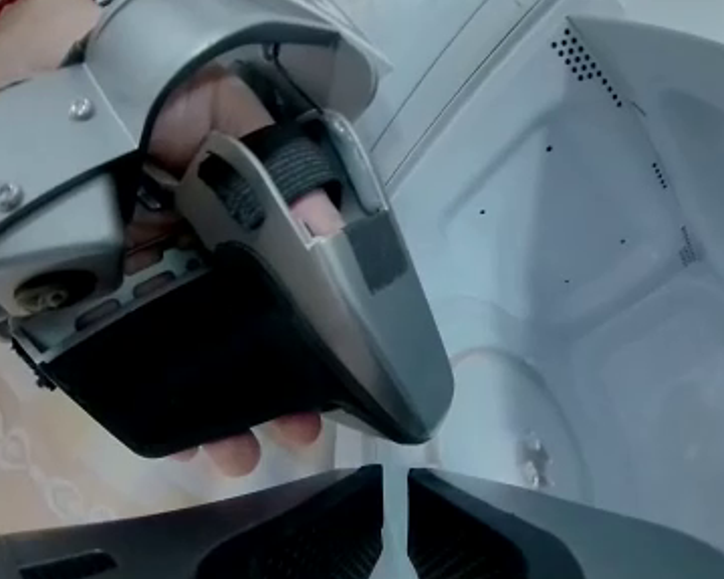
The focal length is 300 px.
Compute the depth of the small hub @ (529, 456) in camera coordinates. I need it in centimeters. about 16.8 cm
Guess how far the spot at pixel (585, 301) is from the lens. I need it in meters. about 0.248 m
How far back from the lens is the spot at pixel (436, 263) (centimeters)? about 22.0 cm
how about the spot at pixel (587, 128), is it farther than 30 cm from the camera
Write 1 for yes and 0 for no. 0
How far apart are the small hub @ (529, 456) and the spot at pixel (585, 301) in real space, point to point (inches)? about 6.6 in
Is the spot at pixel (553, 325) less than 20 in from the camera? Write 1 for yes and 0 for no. 1
